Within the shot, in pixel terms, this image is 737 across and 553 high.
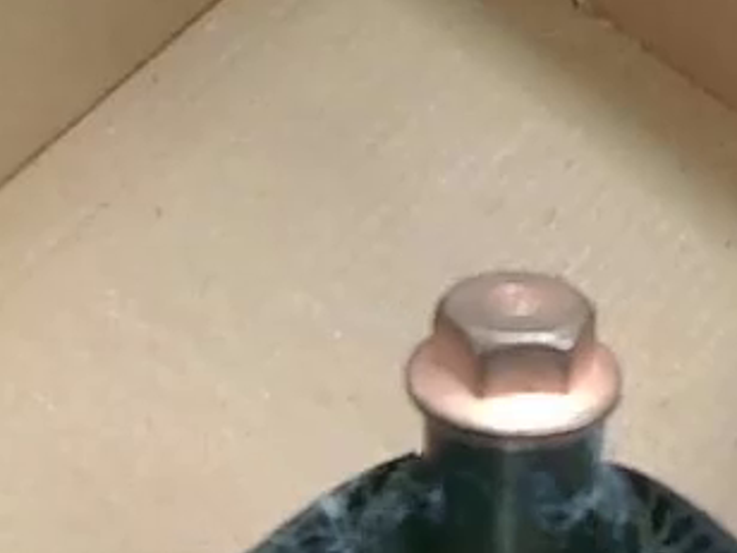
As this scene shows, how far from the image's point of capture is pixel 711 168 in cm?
18.6

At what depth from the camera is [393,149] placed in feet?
0.63

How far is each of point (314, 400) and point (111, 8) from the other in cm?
7.0

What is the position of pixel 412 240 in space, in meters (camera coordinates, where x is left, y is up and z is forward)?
(-0.007, 0.006, 0.185)

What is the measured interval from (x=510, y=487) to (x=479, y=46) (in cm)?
11.9

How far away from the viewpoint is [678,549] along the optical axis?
99mm

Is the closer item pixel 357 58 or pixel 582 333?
pixel 582 333

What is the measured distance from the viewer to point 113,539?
17.1 centimetres

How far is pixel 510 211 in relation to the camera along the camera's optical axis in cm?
18.6

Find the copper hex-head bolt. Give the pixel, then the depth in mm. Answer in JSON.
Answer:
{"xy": [513, 348], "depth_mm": 92}

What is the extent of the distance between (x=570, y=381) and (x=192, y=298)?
0.10m

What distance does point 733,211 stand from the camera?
0.18m

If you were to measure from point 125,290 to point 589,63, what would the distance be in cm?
9.0

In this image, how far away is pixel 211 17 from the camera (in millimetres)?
202

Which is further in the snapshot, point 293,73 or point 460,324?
point 293,73

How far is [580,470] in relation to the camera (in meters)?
0.10

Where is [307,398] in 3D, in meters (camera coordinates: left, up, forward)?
(0.010, -0.020, 0.177)

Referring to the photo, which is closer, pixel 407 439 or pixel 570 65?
pixel 407 439
